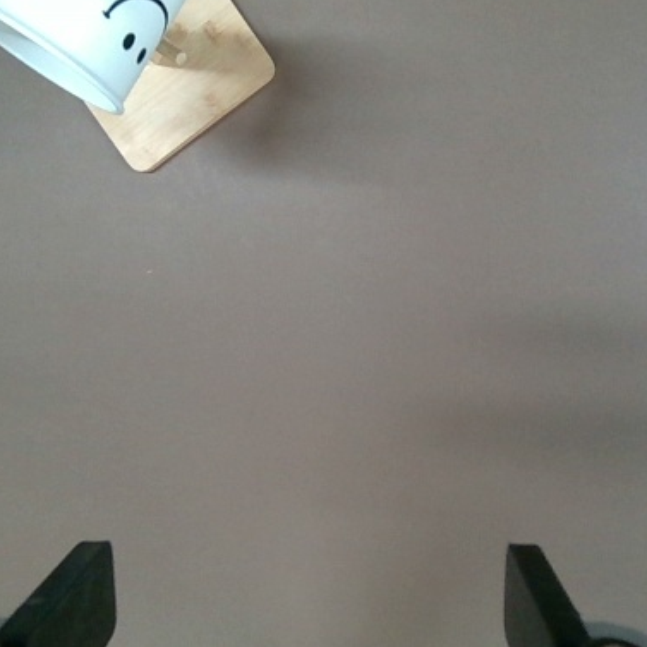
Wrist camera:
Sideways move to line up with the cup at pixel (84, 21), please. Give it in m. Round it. Maybe 0.12 m left.
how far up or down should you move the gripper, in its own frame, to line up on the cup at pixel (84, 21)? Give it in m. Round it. The gripper should go 0.19 m up.
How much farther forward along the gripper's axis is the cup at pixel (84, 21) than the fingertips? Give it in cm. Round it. Around 17 cm to go.
